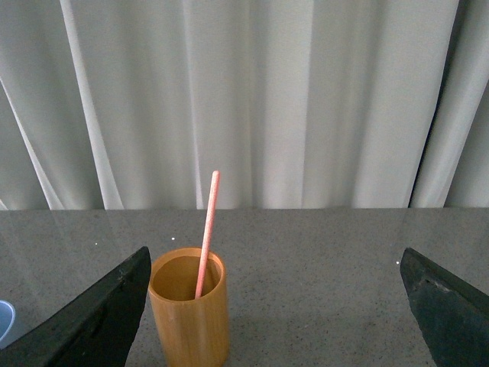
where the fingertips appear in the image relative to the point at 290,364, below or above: above
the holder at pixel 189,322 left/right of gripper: left
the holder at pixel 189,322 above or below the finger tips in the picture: below
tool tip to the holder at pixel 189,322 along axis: 0.112 m
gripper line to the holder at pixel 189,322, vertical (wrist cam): down by 0.190 m
